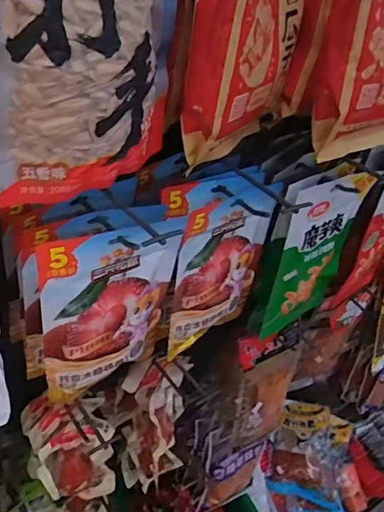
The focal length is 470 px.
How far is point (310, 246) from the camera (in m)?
0.628
